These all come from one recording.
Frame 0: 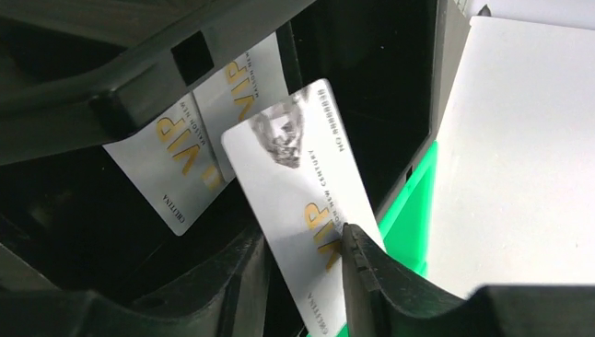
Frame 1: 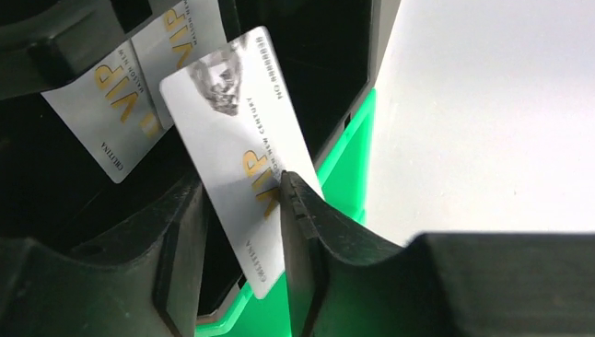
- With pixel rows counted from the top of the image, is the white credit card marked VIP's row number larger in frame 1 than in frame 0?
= no
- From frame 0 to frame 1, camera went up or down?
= down
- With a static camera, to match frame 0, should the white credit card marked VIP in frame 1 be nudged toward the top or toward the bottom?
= toward the bottom
